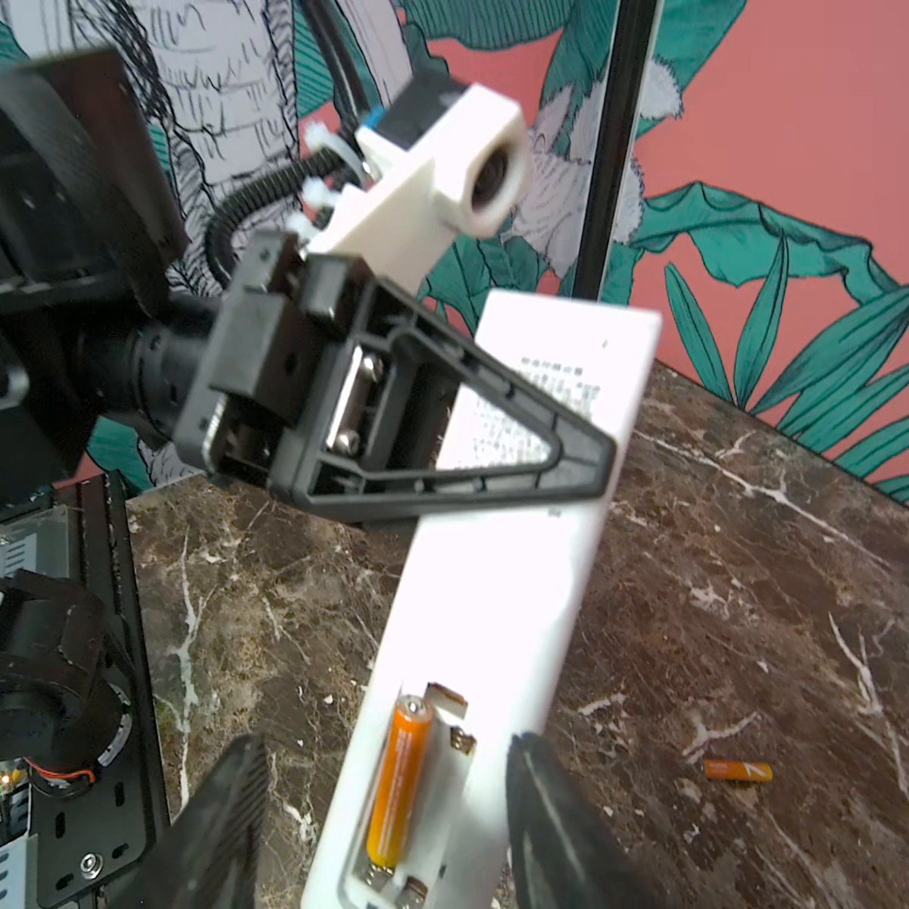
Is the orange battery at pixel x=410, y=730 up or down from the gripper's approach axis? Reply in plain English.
To aim directly at the orange battery at pixel x=410, y=730, the end effector must shift, in its own frame, down.
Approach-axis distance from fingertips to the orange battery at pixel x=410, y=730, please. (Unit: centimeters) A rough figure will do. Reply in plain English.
Only counting the approach direction, the orange battery at pixel x=410, y=730 is forward of the fingertip plane by 3 cm.
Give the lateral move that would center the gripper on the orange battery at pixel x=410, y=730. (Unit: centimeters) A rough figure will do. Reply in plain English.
To be in line with the orange battery at pixel x=410, y=730, the fingertips should slide 1 cm to the right.
